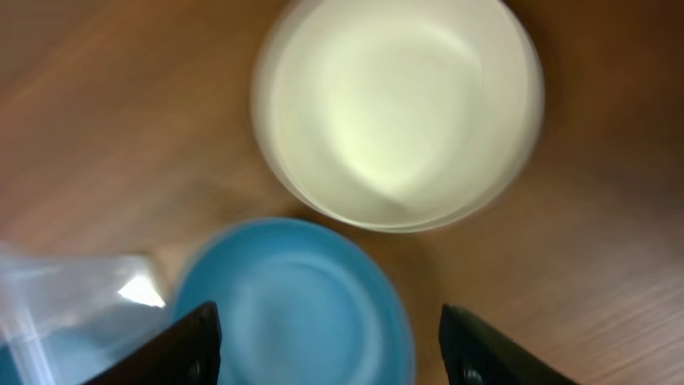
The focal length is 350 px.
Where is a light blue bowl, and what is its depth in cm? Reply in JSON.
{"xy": [316, 329], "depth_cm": 30.5}
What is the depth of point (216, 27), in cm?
34.7
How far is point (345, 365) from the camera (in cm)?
29.8
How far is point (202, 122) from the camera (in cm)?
34.3
